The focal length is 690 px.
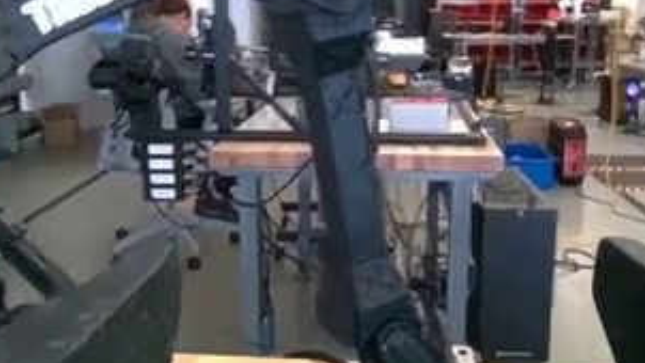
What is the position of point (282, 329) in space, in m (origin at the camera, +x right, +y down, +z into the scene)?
(-0.142, 0.528, 2.490)

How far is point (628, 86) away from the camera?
16.643 ft

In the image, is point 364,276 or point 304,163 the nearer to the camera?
point 364,276

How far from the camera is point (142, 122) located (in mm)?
2132

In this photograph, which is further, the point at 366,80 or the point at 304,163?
the point at 304,163

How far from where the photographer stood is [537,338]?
2314 mm

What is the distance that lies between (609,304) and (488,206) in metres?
2.181

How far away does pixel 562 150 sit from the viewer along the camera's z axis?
14.730 ft

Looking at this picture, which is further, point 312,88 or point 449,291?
point 449,291

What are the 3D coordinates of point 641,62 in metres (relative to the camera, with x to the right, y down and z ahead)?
(2.332, -0.869, 5.032)

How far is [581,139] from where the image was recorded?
4.480m

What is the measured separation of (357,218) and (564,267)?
289.5 cm

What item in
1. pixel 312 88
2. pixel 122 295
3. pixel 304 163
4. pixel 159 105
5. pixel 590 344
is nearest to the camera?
pixel 122 295

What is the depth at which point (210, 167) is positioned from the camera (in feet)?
6.475

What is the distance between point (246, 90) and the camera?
2.325 meters

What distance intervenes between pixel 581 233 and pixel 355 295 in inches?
129.71

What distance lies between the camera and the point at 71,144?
16.433 ft

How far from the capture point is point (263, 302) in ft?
7.354

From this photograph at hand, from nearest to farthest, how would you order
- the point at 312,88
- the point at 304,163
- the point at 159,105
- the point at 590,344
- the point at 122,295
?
the point at 122,295 → the point at 312,88 → the point at 304,163 → the point at 159,105 → the point at 590,344

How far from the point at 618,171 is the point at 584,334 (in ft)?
7.723

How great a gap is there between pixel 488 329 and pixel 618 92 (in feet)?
11.123

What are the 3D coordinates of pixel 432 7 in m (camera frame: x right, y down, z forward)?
(0.774, -1.231, 4.849)

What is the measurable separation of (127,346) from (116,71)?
213.0 centimetres
